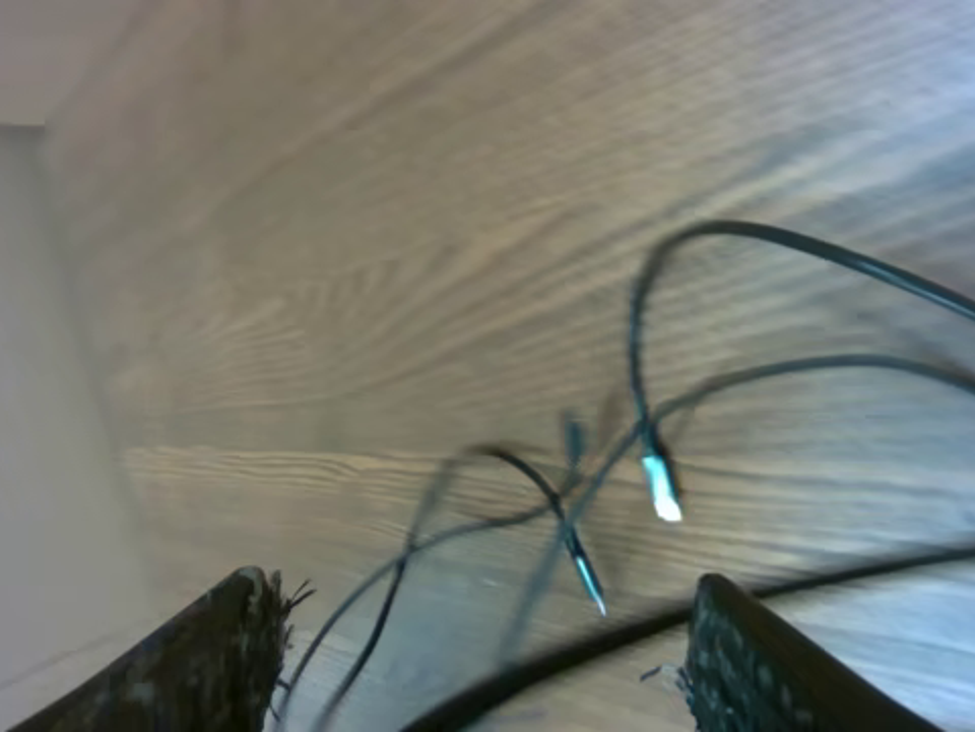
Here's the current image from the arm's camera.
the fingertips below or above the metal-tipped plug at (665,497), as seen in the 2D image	below
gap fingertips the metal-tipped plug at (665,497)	22.6 centimetres
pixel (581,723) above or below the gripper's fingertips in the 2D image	below
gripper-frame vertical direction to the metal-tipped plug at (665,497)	down
